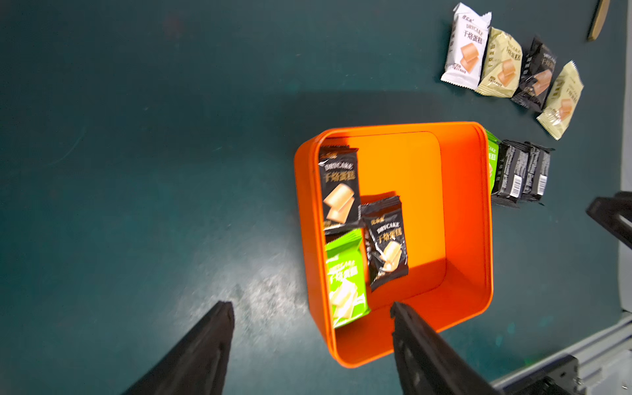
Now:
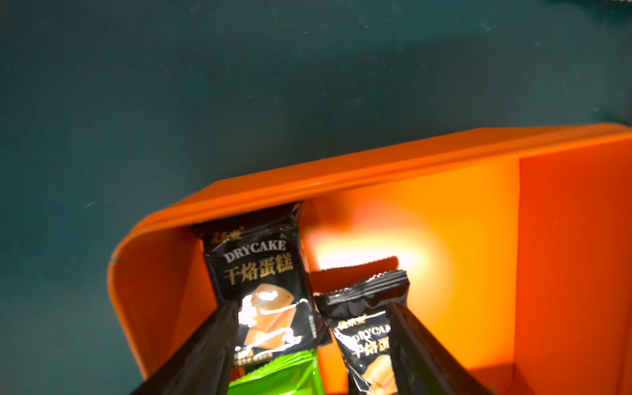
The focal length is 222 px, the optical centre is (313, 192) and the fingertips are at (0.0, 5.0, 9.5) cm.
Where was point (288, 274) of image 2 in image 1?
[351, 181]
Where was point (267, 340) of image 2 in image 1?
[338, 216]
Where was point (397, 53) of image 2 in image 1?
[382, 92]
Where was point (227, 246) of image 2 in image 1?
[326, 163]
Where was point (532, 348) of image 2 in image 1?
[452, 249]
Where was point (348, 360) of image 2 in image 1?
[374, 246]
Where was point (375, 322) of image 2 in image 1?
[390, 218]
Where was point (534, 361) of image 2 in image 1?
[454, 256]
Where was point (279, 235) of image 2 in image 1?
[350, 160]
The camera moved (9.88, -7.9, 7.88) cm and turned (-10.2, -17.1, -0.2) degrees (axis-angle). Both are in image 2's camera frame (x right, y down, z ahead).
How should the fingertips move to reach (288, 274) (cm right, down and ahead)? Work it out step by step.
Same point in image 1: (351, 181)
Lens distortion: small
With the camera's turn undone = (351, 181) rotated by (10.2, 17.1, 0.2) degrees = (428, 137)
Disparity in x = 428 - 288 = 140 px
Pixels from centre = 428 - 313 = 115 px
Depth = (focal length · move right - pixels from centre · move ahead) / disparity = (222 · 9.88 - 115 · 7.88) / 140 = (2193.36 - 906.2) / 140 = 1287.16 / 140 = 9.2 cm
Right of the camera ≈ -1.1 cm
Down from the camera ≈ 3.2 cm
Offset = (right, down, depth) - fingertips = (-1.1, 3.2, 9.2) - (0.0, 5.0, 9.5) = (-1.1, -1.8, -0.3) cm
Would closing now pinch that exact spot? no
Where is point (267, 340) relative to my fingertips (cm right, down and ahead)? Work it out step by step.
Same point in image 1: (338, 216)
Lens distortion: small
With the camera's turn undone = (338, 216) rotated by (10.2, 17.1, 0.2) degrees = (410, 177)
Disparity in y = 177 - 340 = -163 px
Pixels from centre = 177 - 192 = -15 px
Depth = (focal length · move down - pixels from centre · move ahead) / disparity = (222 · (-7.9) - (-15) · 7.88) / (-163) = (-1753.8 - (-118.2)) / (-163) = -1635.6 / (-163) = 10.0 cm
Right of the camera ≈ -2.1 cm
Down from the camera ≈ 6.2 cm
Offset = (right, down, depth) - fingertips = (-2.1, 6.2, 10.0) - (0.0, 5.0, 9.5) = (-2.1, 1.2, 0.5) cm
Would closing now pinch that exact spot? maybe
